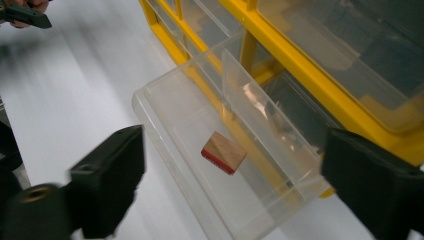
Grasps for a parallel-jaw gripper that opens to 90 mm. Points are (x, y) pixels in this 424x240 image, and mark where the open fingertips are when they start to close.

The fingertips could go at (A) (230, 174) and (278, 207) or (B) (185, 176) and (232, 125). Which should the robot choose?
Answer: B

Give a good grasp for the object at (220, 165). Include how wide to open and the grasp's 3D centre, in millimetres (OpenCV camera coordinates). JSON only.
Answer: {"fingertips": [[209, 179], [235, 140]], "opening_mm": 48, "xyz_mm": [11, 40, 220]}

